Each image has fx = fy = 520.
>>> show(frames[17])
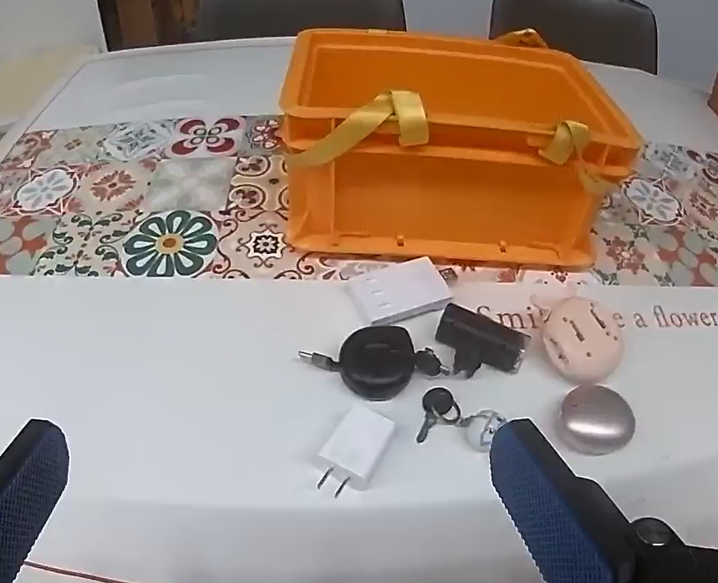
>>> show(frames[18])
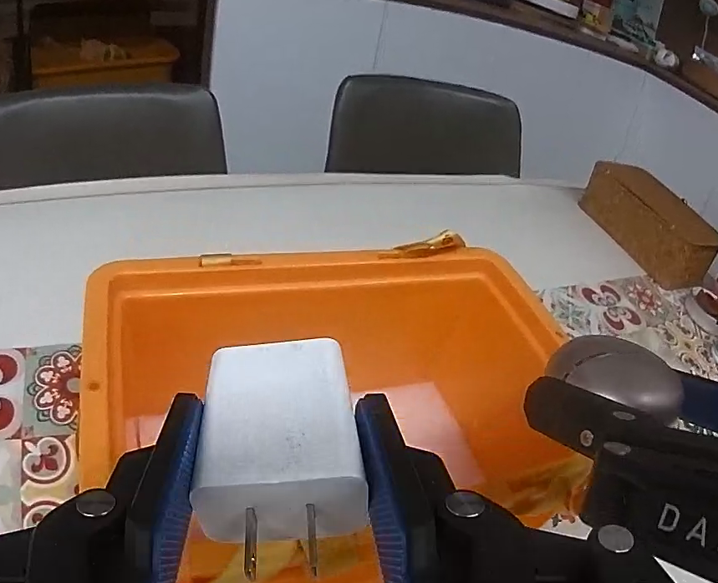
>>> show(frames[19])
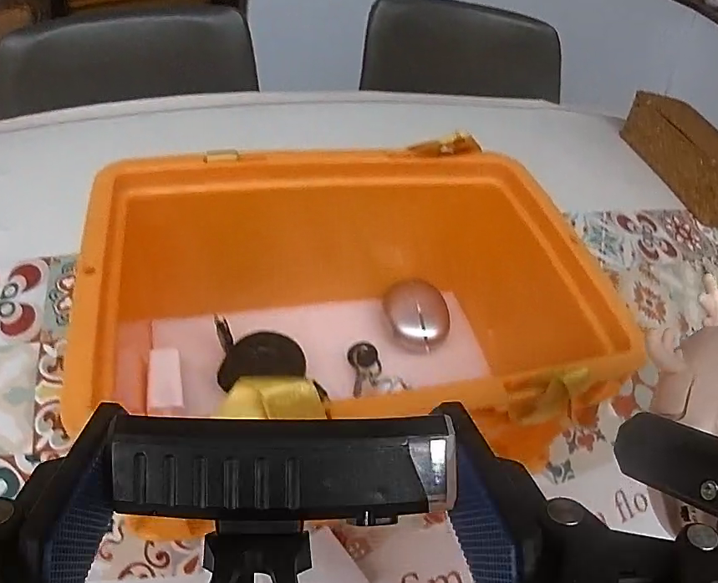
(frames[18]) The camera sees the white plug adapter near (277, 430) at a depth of 10 centimetres.
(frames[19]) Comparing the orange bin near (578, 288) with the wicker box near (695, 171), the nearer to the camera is the orange bin.
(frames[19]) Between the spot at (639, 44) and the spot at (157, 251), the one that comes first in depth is the spot at (157, 251).
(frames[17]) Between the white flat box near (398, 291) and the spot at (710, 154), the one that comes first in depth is the white flat box near (398, 291).
